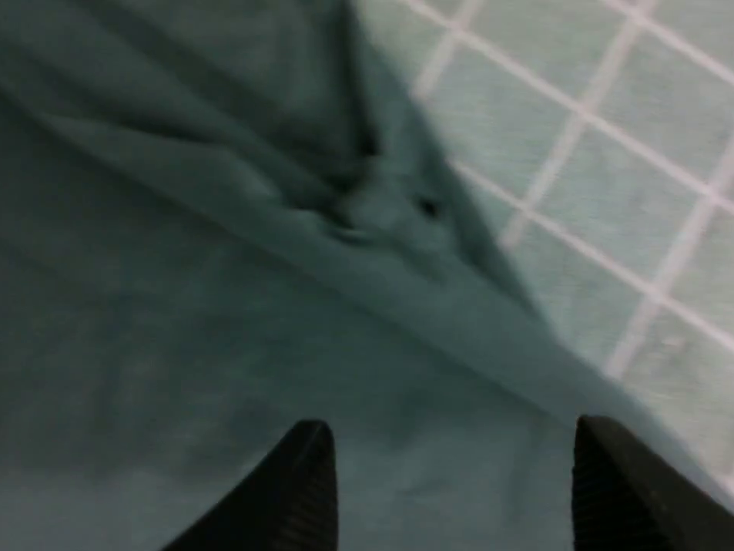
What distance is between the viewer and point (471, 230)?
0.211m

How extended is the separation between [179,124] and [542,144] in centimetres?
11.1

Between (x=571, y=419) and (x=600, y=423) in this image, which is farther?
(x=571, y=419)

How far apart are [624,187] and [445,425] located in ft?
0.302

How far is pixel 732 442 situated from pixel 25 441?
0.694ft

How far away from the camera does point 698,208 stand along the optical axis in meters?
0.210

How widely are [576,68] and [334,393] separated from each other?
126mm

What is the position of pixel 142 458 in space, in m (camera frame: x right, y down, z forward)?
(-0.066, 0.054, 0.214)

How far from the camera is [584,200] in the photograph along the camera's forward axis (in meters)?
0.212

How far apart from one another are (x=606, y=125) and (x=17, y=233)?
182mm

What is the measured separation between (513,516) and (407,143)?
0.116 meters

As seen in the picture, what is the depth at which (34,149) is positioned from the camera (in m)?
0.221

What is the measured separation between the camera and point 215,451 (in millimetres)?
212

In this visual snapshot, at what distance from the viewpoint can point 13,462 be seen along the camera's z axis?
0.712 feet

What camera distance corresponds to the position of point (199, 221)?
21.6 centimetres

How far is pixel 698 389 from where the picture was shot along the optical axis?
20.5 cm

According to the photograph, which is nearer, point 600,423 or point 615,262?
point 600,423

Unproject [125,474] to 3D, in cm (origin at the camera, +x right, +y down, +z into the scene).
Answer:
(-7.1, 5.9, 21.4)

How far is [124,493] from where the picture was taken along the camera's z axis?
214 mm

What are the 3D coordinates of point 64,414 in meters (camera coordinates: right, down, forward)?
(-0.089, 0.041, 0.216)

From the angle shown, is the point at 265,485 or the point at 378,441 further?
the point at 378,441
